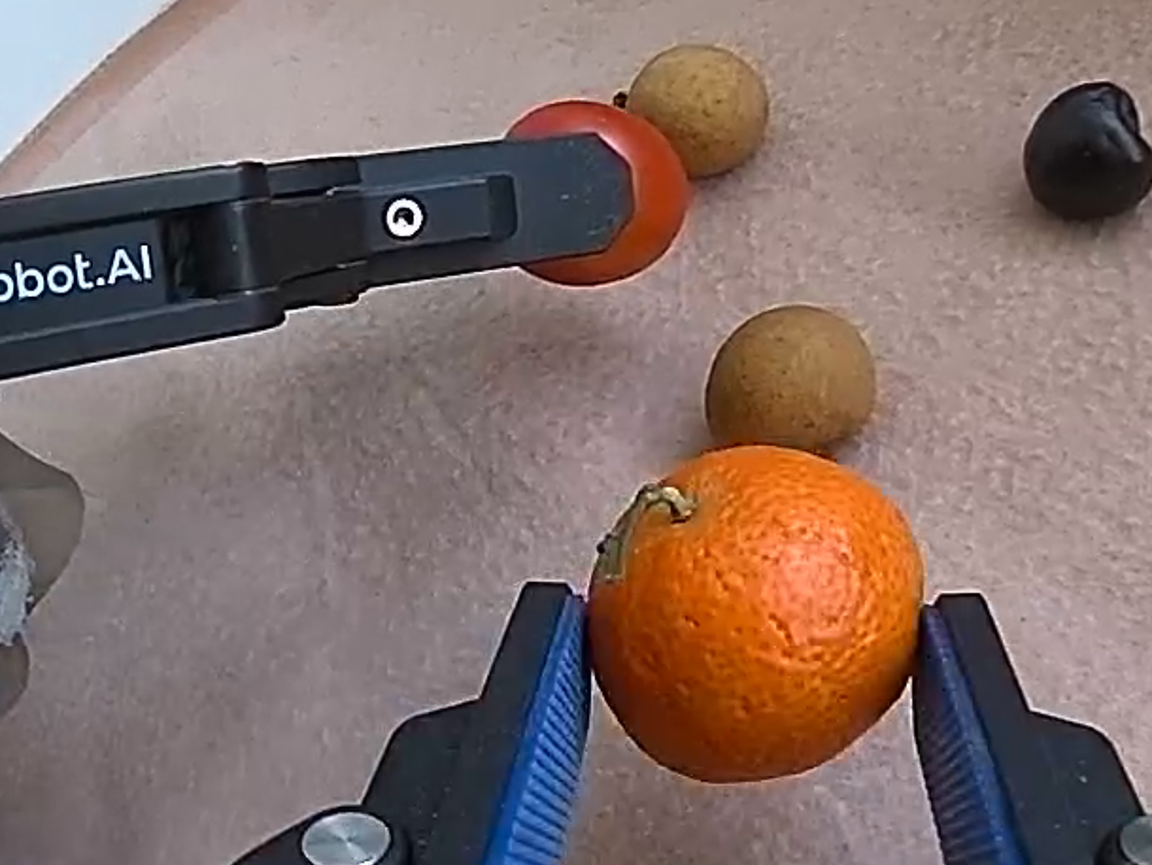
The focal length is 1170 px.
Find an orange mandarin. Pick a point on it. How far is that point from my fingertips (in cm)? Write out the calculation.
Where the fingertips would meet: at (748, 649), depth ≈ 12.9 cm
Orange mandarin: at (754, 614), depth ≈ 10.9 cm
Forward = object depth − fingertip depth = 10.9 − 12.9 = -2.0 cm
Right of the fingertips ≈ 0.0 cm
Down from the fingertips ≈ -0.9 cm
Total distance = √(forward² + right² + down²) = √((-2.0)² + 0.0² + (-0.9)²) = 2.2 cm
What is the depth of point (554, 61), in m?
0.274
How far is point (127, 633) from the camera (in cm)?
20.2
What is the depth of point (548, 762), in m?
0.098
